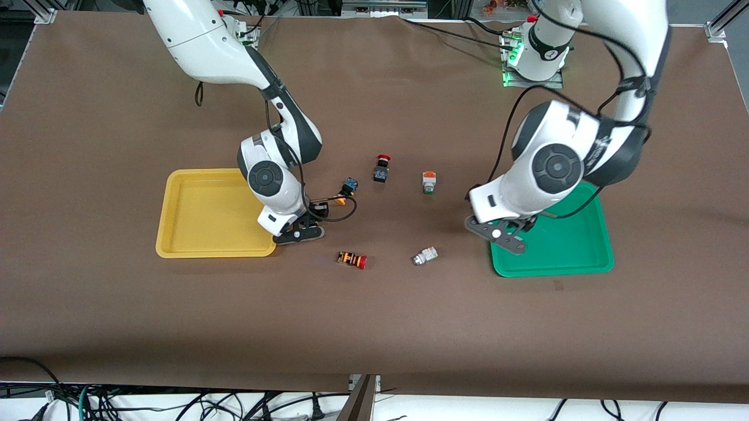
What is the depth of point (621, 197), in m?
1.12
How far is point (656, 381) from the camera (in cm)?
96.1
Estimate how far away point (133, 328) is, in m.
1.00
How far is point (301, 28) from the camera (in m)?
1.32
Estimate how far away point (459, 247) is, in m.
1.07
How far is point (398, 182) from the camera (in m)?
1.14
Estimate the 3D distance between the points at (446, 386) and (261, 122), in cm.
93.2
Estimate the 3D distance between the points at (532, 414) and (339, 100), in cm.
103.2
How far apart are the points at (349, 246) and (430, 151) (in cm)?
38.4
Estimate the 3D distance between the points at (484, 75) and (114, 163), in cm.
119.2
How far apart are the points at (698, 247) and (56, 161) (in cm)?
189.9
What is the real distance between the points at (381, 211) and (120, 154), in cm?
82.0
